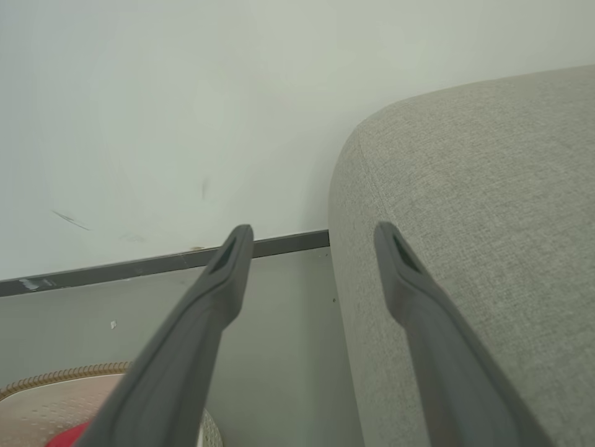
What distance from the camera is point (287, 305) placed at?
55.1cm

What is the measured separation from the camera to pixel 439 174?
0.654 feet

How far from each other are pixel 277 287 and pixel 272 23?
42.3cm

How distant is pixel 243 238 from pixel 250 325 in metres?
0.472

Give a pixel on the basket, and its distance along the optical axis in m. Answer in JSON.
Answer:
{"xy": [43, 379], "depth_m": 0.344}

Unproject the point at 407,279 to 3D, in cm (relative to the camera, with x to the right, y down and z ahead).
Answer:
(2.9, 1.5, 8.0)

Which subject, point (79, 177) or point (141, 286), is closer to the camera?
point (79, 177)

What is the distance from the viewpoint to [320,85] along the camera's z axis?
0.401 meters

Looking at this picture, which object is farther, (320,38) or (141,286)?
(141,286)

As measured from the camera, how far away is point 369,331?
0.199 m

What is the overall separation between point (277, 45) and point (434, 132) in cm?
23.3

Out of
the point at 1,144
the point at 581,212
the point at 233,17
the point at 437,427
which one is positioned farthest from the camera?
the point at 1,144

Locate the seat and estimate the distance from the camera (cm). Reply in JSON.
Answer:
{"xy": [520, 187], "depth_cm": 16.7}

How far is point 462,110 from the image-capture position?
0.244m

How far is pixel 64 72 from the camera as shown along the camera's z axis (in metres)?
0.371

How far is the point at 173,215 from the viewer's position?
0.550 m

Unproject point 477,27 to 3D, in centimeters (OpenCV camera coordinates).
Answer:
(21.6, -23.5, 35.7)

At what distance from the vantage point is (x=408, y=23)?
1.156 ft

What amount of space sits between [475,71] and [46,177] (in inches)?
25.67
